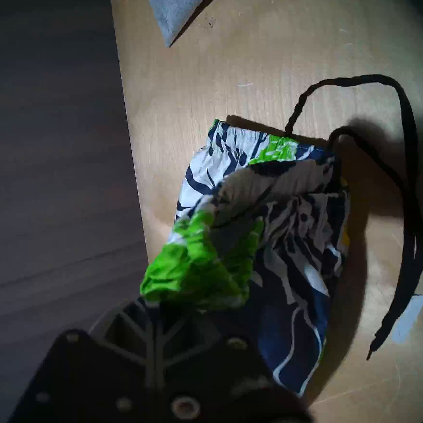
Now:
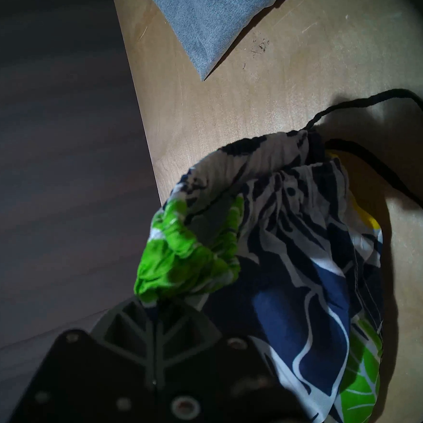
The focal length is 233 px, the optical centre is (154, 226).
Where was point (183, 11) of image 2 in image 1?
out of view
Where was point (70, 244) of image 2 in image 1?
[50, 194]
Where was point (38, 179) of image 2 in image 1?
[23, 128]
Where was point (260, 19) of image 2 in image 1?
[211, 0]
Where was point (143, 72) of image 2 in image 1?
[124, 33]
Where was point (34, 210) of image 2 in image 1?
[17, 158]
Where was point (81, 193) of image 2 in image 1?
[64, 145]
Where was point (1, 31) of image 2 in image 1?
out of view
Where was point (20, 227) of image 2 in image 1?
[3, 175]
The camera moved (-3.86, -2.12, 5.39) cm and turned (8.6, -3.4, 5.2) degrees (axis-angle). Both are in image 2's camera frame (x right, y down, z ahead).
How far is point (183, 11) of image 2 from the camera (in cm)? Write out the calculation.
Same point in image 1: out of view, so can't triangulate
Depth by eye ≈ 22.0 cm
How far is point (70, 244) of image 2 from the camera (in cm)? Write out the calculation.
Same point in image 1: (50, 194)
Lens distortion: small
Corrected for the turn = (50, 194) rotated by (-8.6, 3.4, -5.2) degrees = (66, 238)
Parallax in y = 238 - 244 = -6 px, too small to triangulate
Depth by eye ≈ 91.0 cm
